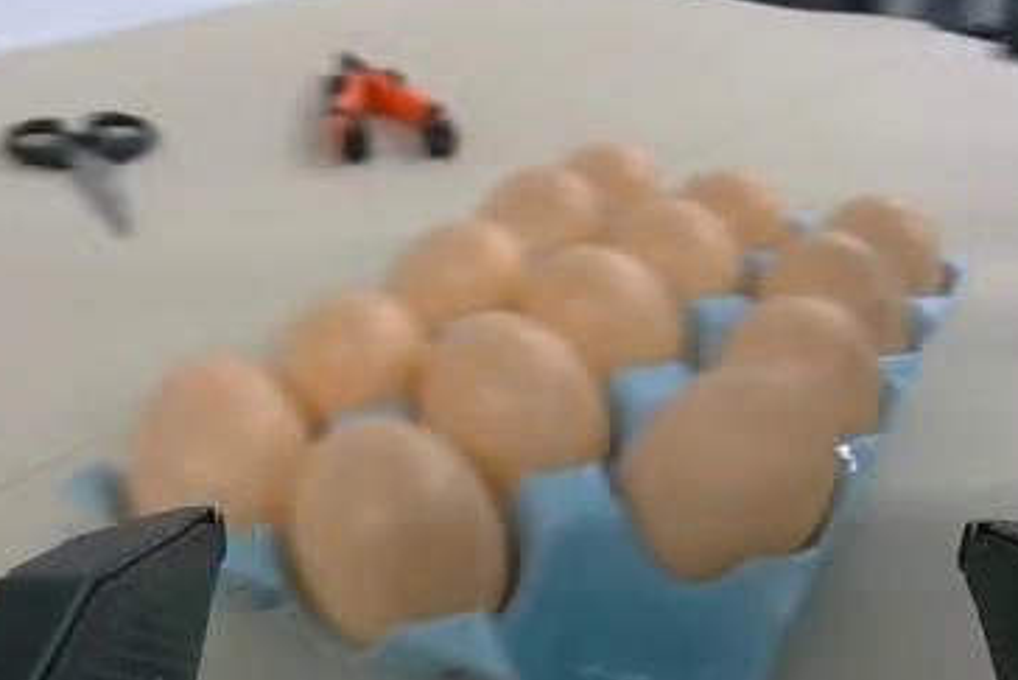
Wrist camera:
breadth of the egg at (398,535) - 1.5 inches
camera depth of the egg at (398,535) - 7.5 inches
